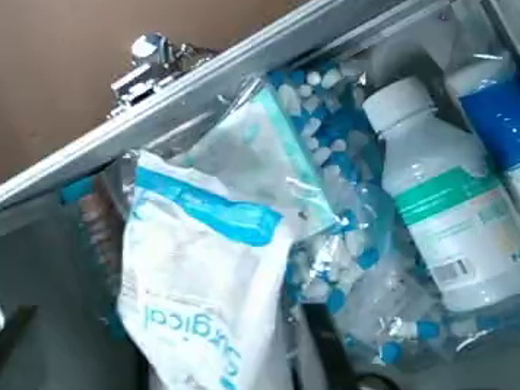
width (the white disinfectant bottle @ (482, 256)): 4.0 cm.
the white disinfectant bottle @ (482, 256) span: 9.8 cm.
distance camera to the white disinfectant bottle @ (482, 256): 22.2 cm.
